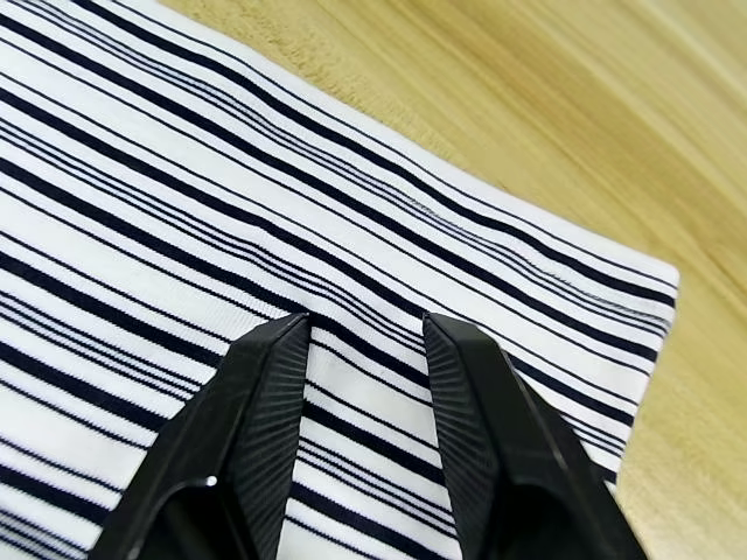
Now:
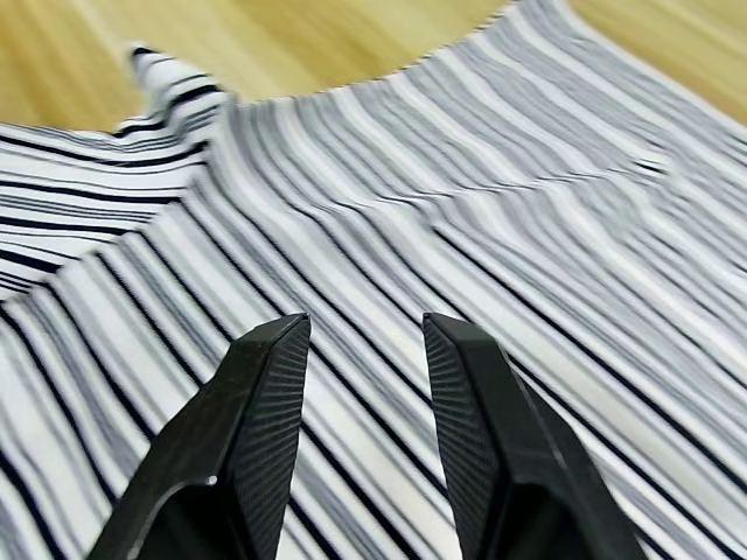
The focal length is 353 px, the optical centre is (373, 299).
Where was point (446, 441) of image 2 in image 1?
on the gripper
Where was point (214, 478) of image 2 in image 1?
on the gripper
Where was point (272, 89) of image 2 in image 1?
out of view
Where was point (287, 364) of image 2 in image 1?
on the gripper
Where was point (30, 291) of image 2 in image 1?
out of view
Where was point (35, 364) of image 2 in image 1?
out of view
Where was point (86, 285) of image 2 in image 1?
out of view
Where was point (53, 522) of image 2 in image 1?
out of view
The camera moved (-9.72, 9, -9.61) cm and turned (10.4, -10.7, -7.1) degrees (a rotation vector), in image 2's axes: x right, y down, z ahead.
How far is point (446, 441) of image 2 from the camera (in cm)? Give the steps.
In image 1: it moves with the camera, so can't triangulate
Depth by eye ≈ 7.9 cm
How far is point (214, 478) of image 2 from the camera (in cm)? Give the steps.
In image 1: it moves with the camera, so can't triangulate
Depth by eye ≈ 5.3 cm
